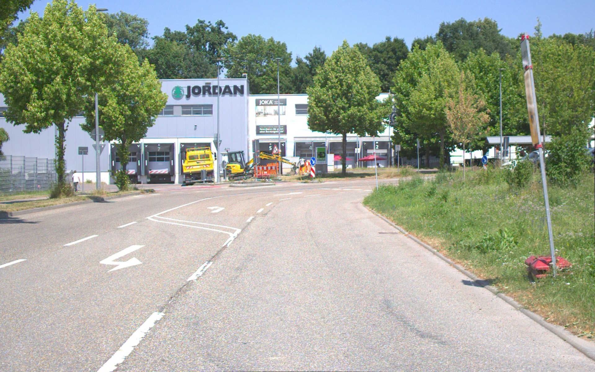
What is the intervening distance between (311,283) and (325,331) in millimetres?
4009

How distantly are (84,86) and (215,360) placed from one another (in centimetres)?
3170

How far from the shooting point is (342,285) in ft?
44.1

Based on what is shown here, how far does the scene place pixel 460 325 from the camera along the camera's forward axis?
33.5ft

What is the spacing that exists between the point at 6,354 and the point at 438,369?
3419 millimetres

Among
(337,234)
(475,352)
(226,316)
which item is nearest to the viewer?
(475,352)

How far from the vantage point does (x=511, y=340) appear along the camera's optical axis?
9.29 meters

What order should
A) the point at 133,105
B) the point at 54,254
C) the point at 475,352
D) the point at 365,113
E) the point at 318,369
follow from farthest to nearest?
the point at 365,113
the point at 133,105
the point at 54,254
the point at 475,352
the point at 318,369

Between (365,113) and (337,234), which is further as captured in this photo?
(365,113)

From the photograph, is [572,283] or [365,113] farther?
[365,113]

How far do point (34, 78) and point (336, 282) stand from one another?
26665 mm

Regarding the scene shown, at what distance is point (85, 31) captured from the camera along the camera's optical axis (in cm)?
3901

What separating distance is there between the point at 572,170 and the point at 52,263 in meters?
16.2

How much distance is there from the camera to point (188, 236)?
22.7 meters

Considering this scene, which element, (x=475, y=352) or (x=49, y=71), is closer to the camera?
(x=475, y=352)

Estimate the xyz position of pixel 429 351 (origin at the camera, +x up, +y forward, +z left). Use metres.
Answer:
(-1.39, 8.78, -1.10)

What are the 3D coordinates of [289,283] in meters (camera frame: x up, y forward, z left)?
(-1.30, 13.72, 0.08)

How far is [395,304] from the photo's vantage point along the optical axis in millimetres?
11663

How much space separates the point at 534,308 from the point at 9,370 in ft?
18.6

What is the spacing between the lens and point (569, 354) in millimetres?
8710

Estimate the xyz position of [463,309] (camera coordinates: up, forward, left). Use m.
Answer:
(-1.34, 11.31, -1.79)

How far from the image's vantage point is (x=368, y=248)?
19589 mm

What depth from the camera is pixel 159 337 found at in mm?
9381
